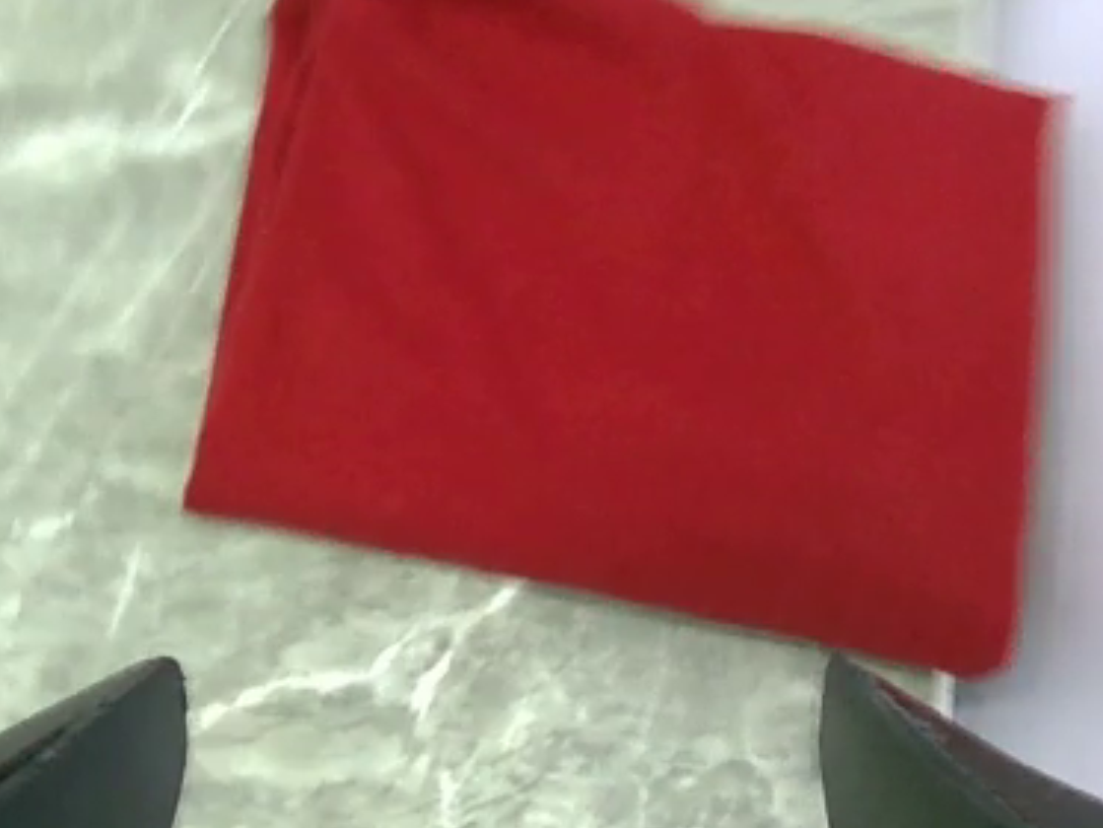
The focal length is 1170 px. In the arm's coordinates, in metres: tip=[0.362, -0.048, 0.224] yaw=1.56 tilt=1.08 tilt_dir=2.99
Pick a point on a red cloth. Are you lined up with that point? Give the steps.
Red cloth: at (628, 294)
Spot straight below the gripper: (359, 733)
Error right in the image ≈ 0.079 m
Error up in the image ≈ 0.137 m
Image right, in the arm's axes = (cos(yaw), sin(yaw)) = (cos(1.56), sin(1.56)) = (0.011, 1.000)
Image up, in the arm's axes = (-sin(yaw), cos(yaw)) = (-1.000, 0.011)
Move = error right * image right + error up * image up = 0.079 * (0.011, 1.000) + 0.137 * (-1.000, 0.011) = (-0.136, 0.081) m
New position = tip + move = (0.362, -0.048) + (-0.136, 0.081) = (0.226, 0.033) m
Length of the move = sqrt((-0.136)^2 + 0.081^2) = 0.158 m
Lined up (within 0.02 m)? 0.158 >= 0.02, so no
